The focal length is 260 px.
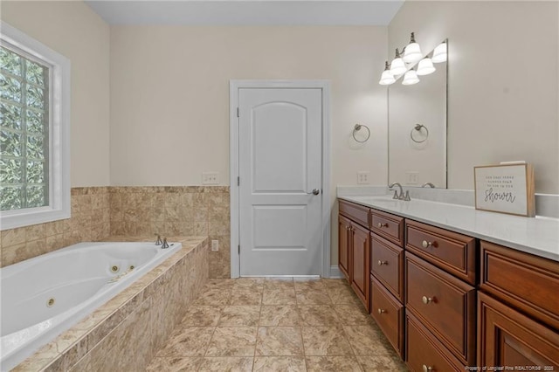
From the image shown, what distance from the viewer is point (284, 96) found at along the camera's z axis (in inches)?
102

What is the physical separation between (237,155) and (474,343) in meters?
2.21

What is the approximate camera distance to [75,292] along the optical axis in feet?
5.82

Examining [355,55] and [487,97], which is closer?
[487,97]

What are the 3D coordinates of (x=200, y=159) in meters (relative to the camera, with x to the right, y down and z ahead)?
(-0.81, -0.27, 2.62)

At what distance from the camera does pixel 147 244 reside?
216 cm

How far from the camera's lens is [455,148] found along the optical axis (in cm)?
172

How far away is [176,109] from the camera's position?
261 centimetres

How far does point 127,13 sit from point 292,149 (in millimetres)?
2032

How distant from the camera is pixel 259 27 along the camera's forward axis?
2.59 metres

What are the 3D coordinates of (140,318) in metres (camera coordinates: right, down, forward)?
(-0.70, 0.67, 1.29)

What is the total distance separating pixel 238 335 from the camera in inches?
65.2

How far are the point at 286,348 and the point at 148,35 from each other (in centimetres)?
304

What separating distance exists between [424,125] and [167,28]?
260 cm

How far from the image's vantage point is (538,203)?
3.80ft

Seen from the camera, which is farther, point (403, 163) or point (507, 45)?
point (403, 163)

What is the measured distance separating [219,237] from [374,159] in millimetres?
1779

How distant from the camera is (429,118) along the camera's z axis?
1.97 meters

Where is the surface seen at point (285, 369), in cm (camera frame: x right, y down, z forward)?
(3, 98, 137)

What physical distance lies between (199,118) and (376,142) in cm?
183

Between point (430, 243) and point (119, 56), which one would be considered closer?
point (430, 243)

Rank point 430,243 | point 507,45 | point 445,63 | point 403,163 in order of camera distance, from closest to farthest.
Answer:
point 430,243 < point 507,45 < point 445,63 < point 403,163

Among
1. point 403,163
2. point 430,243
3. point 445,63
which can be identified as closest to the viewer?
point 430,243
